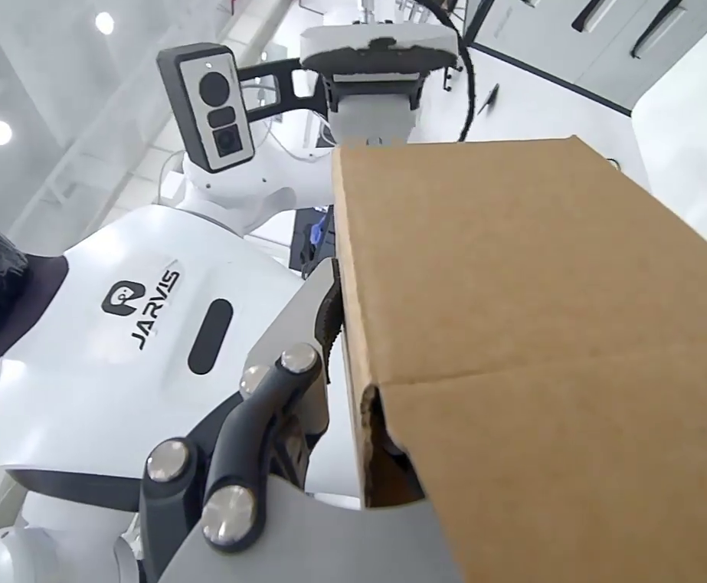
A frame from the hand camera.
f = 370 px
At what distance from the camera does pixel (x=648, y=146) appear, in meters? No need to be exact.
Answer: The depth is 0.47 m.
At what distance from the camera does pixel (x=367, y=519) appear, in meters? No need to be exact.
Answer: The depth is 0.06 m.
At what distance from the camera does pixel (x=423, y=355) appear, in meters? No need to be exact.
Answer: The depth is 0.07 m.
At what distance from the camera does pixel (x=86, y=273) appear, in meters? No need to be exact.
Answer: The depth is 0.35 m.
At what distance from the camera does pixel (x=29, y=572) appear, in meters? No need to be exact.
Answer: The depth is 0.28 m.
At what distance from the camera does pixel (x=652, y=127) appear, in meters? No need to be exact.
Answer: The depth is 0.46 m.
